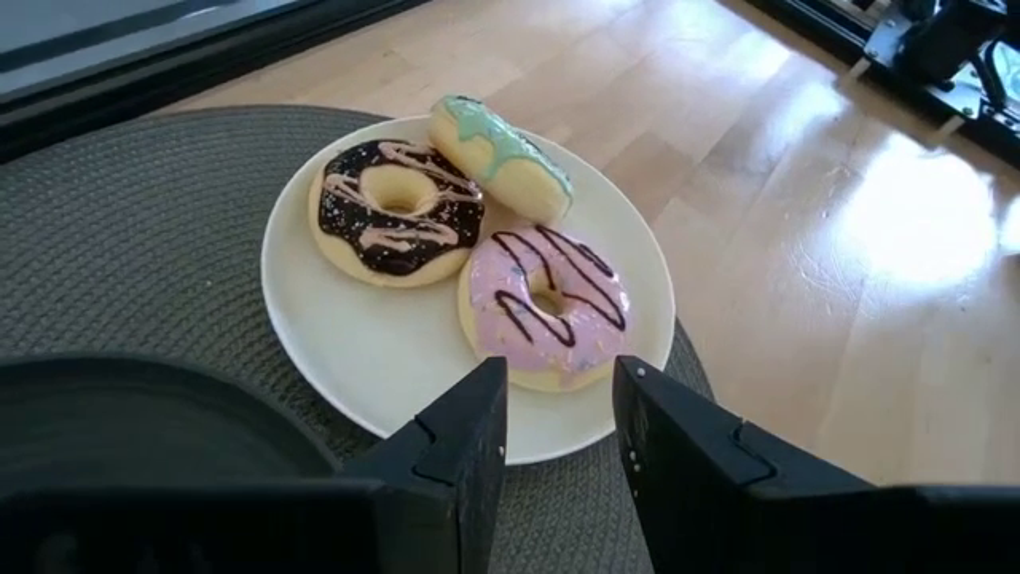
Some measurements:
<question>Find the true width of the green-iced long donut @ <502, 158>.
A: 82 mm B: 30 mm C: 137 mm D: 50 mm</question>
<answer>B</answer>
<question>Estimate the physical length of the green-iced long donut @ <502, 158> from the picture.
A: 299 mm B: 78 mm C: 586 mm D: 153 mm</question>
<answer>B</answer>
<question>how far is the green-iced long donut @ <502, 158> from the round white plate @ <359, 359> in real life
A: 57 mm B: 32 mm C: 190 mm D: 104 mm</question>
<answer>D</answer>
